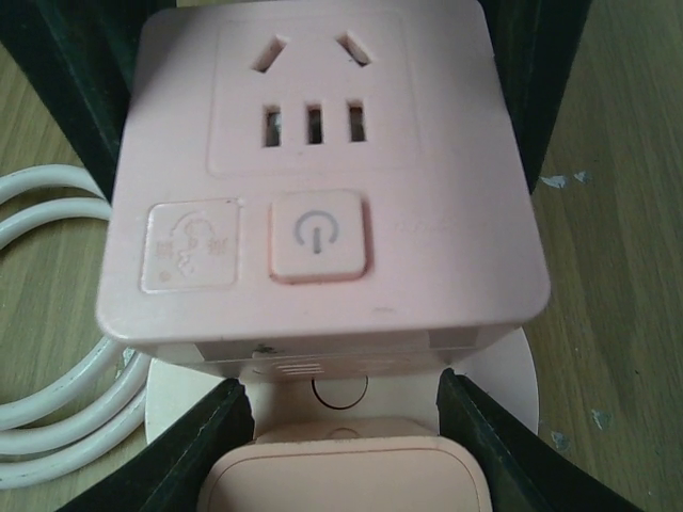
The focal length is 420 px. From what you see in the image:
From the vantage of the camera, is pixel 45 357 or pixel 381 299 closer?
pixel 381 299

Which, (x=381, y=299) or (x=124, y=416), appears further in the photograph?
(x=124, y=416)

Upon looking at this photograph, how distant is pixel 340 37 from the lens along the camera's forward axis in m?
0.068

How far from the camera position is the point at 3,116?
7.03 inches

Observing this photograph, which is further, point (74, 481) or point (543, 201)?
point (543, 201)

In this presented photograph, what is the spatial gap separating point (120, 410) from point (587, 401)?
0.148 m

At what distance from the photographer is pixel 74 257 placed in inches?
6.05

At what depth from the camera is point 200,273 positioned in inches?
2.17

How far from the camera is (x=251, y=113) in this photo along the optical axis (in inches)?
2.53

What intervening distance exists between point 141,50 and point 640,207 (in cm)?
16.7

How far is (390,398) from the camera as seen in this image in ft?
0.328

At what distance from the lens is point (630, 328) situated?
0.137 meters

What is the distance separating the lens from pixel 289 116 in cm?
6.4

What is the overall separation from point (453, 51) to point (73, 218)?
0.155 metres

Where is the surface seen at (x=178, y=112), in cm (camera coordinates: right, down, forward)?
(-2.6, -2.3, 6.5)

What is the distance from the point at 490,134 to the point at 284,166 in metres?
0.030

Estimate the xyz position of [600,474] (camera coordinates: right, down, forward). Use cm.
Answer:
(7.6, 6.4, 12.2)

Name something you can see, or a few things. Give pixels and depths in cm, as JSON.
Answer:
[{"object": "plug", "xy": [342, 480], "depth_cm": 5.8}, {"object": "socket", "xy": [320, 182], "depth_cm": 5.9}]
